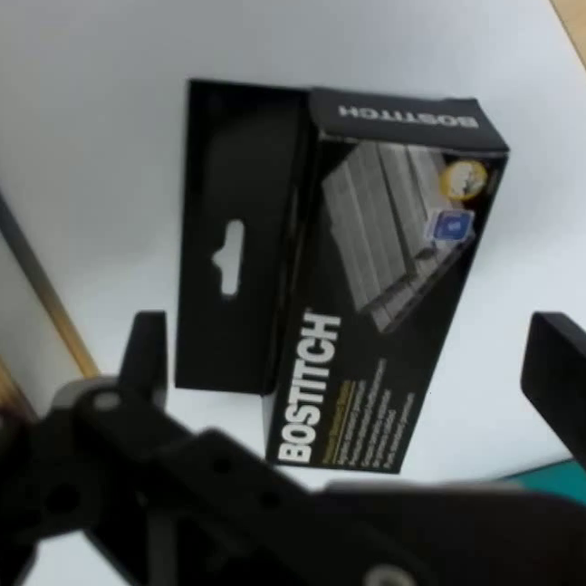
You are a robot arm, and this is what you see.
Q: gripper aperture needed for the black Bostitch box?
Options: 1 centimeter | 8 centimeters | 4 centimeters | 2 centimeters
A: 8 centimeters
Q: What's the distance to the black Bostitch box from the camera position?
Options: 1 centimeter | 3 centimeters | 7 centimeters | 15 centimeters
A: 15 centimeters
